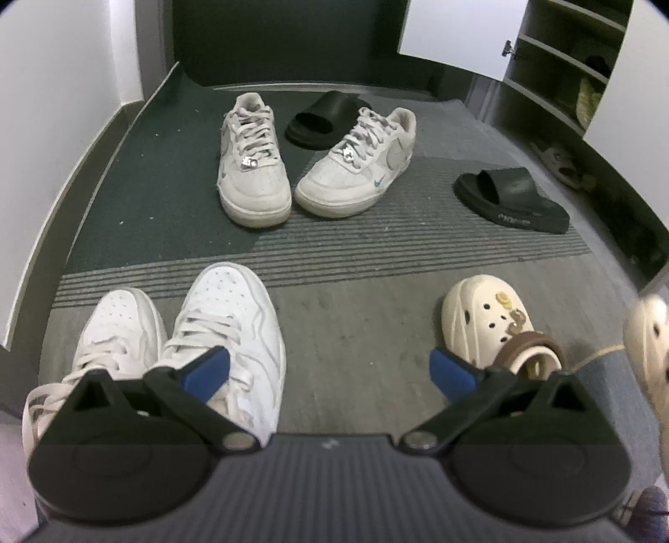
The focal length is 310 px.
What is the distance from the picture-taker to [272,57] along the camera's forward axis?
759 millimetres

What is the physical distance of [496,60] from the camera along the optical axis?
678mm

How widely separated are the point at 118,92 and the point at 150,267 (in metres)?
0.570

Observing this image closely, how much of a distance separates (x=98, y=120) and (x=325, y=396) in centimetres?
67.7

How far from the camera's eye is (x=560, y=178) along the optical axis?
0.704 meters

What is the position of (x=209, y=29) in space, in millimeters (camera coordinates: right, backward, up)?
(-355, -632, 713)

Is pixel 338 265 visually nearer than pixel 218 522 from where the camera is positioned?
No

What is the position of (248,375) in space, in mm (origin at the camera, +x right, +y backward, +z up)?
(-59, -206, -70)

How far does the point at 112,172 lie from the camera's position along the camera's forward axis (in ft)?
1.511

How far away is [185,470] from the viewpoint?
4.6cm

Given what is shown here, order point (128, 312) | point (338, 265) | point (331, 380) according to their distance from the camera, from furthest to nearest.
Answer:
point (338, 265) > point (331, 380) > point (128, 312)

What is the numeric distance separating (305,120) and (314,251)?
0.359 m

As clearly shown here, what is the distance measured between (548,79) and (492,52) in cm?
27.8

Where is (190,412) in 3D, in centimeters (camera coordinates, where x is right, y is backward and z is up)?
(-3.6, -6.8, -3.5)

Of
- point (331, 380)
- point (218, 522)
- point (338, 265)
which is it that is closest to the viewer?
point (218, 522)

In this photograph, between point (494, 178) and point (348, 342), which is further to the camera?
point (494, 178)

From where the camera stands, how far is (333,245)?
1.335 feet

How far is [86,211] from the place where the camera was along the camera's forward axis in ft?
1.289

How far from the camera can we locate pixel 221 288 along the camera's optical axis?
27.0 centimetres

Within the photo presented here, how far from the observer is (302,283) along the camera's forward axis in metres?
0.365

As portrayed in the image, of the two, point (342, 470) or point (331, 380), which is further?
point (331, 380)

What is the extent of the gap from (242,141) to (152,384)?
408 mm

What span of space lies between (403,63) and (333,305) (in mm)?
927
